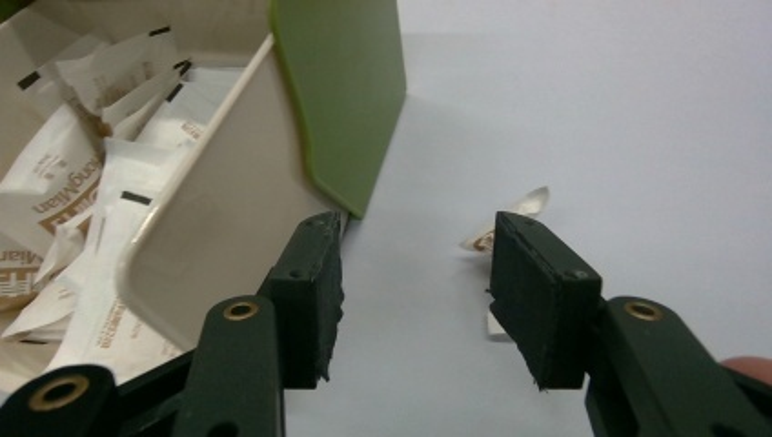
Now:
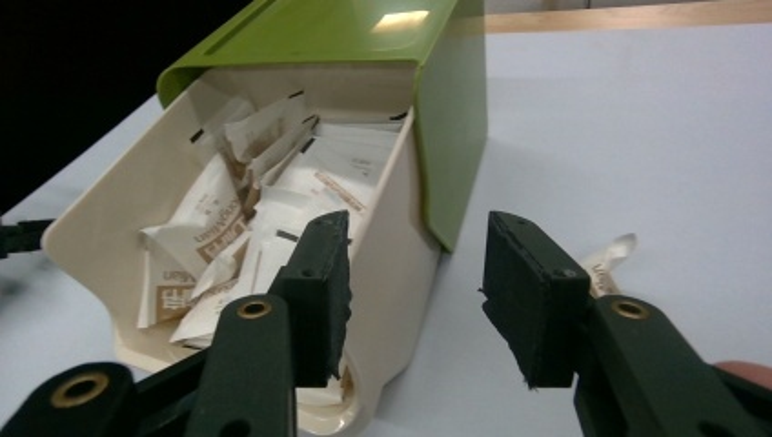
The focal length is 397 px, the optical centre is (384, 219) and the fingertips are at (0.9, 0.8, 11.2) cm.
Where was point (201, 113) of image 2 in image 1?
[35, 53]
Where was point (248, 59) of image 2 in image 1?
out of view
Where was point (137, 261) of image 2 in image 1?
out of view
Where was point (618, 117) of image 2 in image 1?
[540, 72]
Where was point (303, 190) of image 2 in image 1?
[166, 145]
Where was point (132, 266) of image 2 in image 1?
out of view
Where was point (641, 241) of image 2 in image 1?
[553, 194]
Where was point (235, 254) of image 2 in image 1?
[81, 224]
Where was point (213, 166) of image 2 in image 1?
[59, 120]
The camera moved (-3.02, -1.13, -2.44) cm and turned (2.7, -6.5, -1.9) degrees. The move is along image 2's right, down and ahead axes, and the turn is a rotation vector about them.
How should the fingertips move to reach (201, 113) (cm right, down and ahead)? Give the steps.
Same point in image 1: (35, 53)
Lens distortion: small
Corrected for the turn = (35, 53) rotated by (-2.7, 6.5, 1.9) degrees = (118, 78)
Disparity in x = 118 - 201 = -83 px
Pixels from centre = 118 - 384 = -266 px
Depth = (focal length * move right - pixels from centre * move ahead) / disparity = (397 * (-3.02) - (-266) * (-2.44)) / (-83) = (-1198.94 - 649.04) / (-83) = -1847.98 / (-83) = 22.3 cm
Right of the camera = (x - centre x) * depth / focal length = (201 - 384) * 22.3 / 397 = -10.3 cm
Down from the camera = (y - centre y) * depth / focal length = (113 - 219) * 22.3 / 397 = -6.0 cm
Offset = (right, down, depth) - fingertips = (-10.3, -6.0, 22.3) - (0.9, 0.8, 11.2) = (-11.2, -6.8, 11.1) cm
Between the fingers? no
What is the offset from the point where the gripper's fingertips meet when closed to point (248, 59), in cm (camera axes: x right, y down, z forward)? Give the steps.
Same point in image 1: out of view, so can't triangulate
Depth ≈ 19.4 cm
Right of the camera = (x - centre x) * depth / focal length = (248 - 384) * 19.4 / 397 = -6.6 cm
Down from the camera = (y - centre y) * depth / focal length = (59 - 219) * 19.4 / 397 = -7.8 cm
Offset = (right, down, depth) - fingertips = (-6.6, -7.8, 19.4) - (0.9, 0.8, 11.2) = (-7.5, -8.6, 8.2) cm
Between the fingers? no
